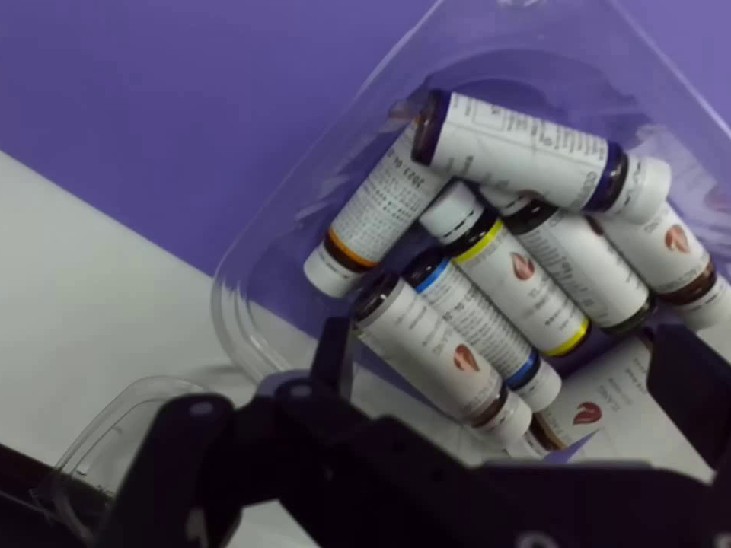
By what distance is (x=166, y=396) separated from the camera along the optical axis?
0.271 metres

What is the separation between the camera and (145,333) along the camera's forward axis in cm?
25.9

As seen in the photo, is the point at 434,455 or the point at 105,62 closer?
the point at 434,455

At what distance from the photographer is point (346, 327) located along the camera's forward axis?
149 millimetres

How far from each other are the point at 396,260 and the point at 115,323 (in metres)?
0.132

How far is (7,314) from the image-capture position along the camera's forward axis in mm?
264

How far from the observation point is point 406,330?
7.63 inches

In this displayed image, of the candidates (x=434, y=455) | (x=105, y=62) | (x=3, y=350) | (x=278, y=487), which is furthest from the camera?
(x=3, y=350)

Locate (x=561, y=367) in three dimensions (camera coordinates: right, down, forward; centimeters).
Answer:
(8.3, 4.0, 23.2)

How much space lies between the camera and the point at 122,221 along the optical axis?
239 millimetres

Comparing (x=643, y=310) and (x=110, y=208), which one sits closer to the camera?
(x=643, y=310)

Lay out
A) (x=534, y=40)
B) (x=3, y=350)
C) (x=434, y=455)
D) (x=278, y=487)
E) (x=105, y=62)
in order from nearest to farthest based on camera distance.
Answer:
(x=434, y=455) → (x=278, y=487) → (x=534, y=40) → (x=105, y=62) → (x=3, y=350)

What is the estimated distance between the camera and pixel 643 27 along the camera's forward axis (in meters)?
0.189

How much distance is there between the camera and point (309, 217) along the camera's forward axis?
0.750ft

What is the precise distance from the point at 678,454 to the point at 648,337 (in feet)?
0.231

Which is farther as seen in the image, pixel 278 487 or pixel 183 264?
pixel 183 264

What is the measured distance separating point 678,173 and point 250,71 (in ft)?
0.539

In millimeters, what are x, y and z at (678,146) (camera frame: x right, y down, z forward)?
(116, -47, 201)

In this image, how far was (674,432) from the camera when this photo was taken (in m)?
0.237

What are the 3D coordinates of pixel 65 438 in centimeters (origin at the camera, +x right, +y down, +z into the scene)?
(-14.9, 8.2, 28.8)

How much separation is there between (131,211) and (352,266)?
0.323 ft

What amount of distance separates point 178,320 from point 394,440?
18.5cm

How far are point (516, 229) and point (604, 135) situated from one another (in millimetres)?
48
